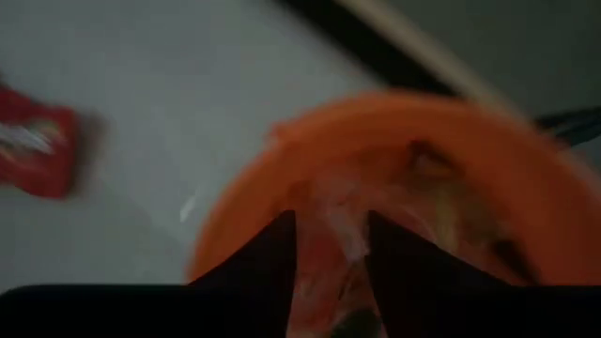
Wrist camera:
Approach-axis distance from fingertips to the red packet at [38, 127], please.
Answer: 3.6 inches
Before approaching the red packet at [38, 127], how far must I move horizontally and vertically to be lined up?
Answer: 7.0 inches left, 0.6 inches up
